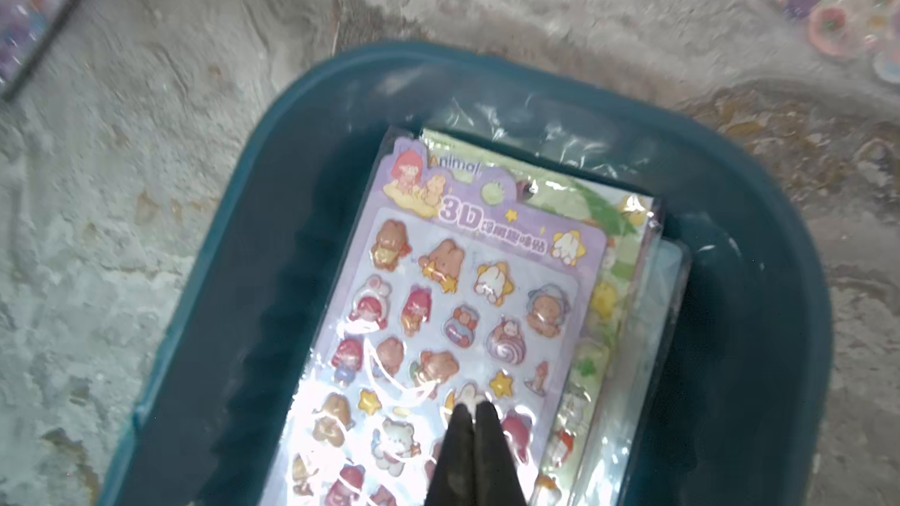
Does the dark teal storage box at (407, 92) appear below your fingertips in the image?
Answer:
no
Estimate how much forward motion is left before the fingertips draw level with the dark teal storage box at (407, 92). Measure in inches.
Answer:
3
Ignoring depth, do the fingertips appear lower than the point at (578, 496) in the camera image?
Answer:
no
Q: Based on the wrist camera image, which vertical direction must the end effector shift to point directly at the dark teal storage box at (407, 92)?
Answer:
up
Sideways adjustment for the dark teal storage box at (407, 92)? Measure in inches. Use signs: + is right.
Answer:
-1
